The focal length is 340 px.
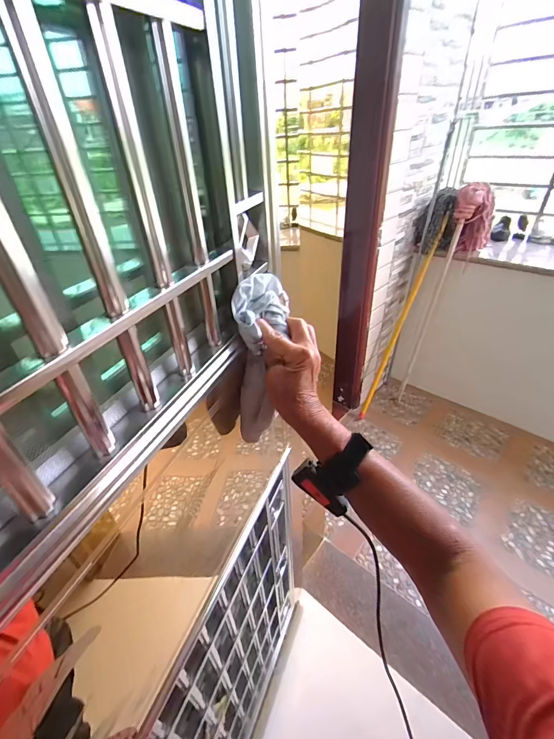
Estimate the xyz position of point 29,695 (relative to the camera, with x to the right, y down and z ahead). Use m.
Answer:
(-0.160, 0.212, 0.222)

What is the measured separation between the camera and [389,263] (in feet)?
5.277

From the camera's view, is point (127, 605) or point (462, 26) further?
point (462, 26)

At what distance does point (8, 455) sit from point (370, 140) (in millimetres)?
1436

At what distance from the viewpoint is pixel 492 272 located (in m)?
1.445

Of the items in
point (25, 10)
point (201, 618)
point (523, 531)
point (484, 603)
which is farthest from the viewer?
point (523, 531)

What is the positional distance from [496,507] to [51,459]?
5.295 feet

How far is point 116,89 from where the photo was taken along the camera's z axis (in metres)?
0.205

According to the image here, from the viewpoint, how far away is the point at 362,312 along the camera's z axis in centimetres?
162.1

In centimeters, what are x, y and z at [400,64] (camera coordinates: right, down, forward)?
(40.4, -99.6, 111.5)

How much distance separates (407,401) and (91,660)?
1.754 m

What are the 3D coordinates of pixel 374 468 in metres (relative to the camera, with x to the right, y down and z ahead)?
(0.099, 0.100, 0.346)

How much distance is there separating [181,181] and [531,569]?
5.046 feet

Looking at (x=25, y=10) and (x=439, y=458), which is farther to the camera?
(x=439, y=458)

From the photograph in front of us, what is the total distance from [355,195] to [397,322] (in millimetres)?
755

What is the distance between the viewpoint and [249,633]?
723 mm

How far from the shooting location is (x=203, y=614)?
0.460m

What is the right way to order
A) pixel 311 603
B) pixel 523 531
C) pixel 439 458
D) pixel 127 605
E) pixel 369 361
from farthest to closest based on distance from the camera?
pixel 369 361
pixel 439 458
pixel 523 531
pixel 311 603
pixel 127 605

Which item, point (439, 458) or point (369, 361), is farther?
point (369, 361)

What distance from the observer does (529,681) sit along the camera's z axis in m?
0.201

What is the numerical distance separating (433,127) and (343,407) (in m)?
1.368

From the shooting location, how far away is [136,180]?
9.10 inches

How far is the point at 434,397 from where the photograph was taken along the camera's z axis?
1.924m
